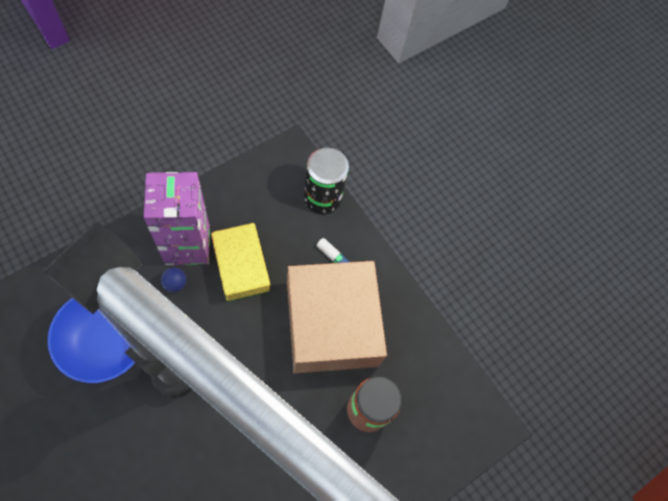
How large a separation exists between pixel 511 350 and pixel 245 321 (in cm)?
112.8

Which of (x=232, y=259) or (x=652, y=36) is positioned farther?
(x=652, y=36)

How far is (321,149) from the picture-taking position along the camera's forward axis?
3.245 ft

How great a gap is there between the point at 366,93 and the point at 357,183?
0.36 metres

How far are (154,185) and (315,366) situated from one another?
361mm

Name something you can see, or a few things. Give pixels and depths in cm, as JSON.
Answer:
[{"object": "sponge", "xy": [240, 262], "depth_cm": 99.0}, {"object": "jar", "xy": [374, 404], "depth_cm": 84.8}, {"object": "ball", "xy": [173, 280], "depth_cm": 97.0}, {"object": "battery", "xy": [331, 252], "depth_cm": 103.6}]

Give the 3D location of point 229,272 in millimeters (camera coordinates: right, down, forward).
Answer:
(-169, 36, 981)

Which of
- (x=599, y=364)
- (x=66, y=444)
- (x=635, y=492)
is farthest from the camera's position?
(x=599, y=364)

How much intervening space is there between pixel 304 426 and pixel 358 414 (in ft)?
1.33

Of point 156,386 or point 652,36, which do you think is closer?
point 156,386

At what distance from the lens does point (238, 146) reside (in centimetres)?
205.5

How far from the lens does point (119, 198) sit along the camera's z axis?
1943 millimetres

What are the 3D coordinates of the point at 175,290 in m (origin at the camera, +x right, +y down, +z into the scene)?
(-0.255, 0.065, 0.980)

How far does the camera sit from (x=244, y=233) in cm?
101.0

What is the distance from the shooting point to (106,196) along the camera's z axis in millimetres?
1942

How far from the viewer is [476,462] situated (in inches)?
37.20

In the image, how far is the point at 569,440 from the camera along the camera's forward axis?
5.857 feet

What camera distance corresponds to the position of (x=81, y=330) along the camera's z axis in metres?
0.96
